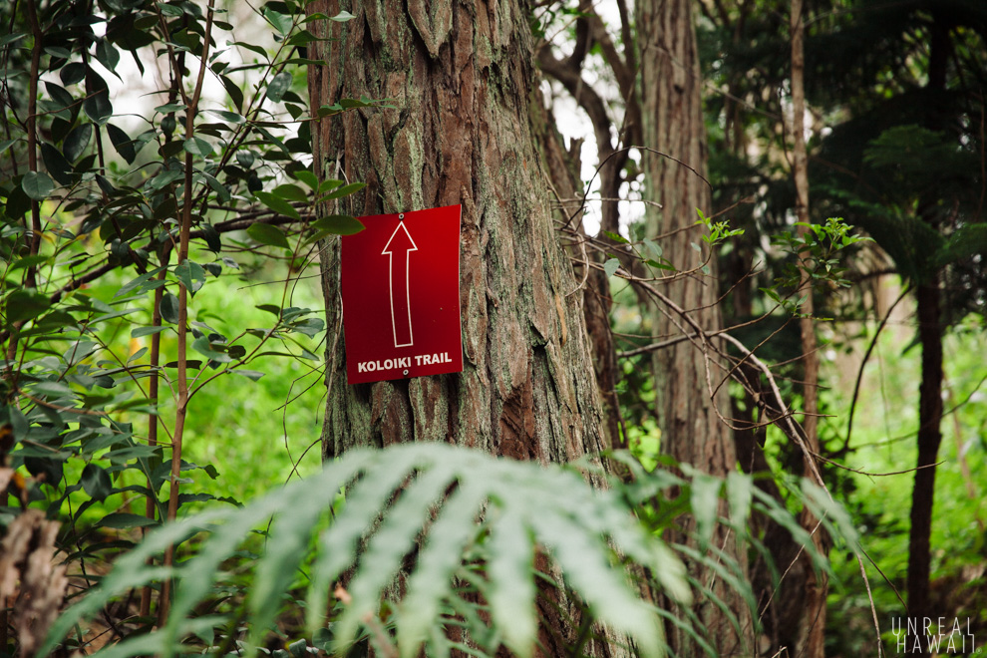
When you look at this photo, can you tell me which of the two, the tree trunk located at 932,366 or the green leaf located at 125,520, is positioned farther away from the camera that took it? The tree trunk is the farther one.
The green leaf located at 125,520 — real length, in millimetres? It comes to about 68 mm.
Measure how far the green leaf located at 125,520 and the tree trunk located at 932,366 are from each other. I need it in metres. approx 2.385 m
